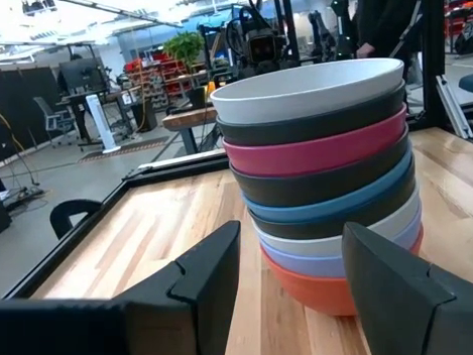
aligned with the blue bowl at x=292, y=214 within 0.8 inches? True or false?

False.

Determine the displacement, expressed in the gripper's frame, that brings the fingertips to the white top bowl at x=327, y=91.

1.0 inches to the right, 1.6 inches up, 4.1 inches forward.

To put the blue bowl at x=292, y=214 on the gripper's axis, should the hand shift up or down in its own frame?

Down.

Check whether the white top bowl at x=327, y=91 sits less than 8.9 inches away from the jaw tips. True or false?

True.

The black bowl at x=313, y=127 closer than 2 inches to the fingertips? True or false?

False.

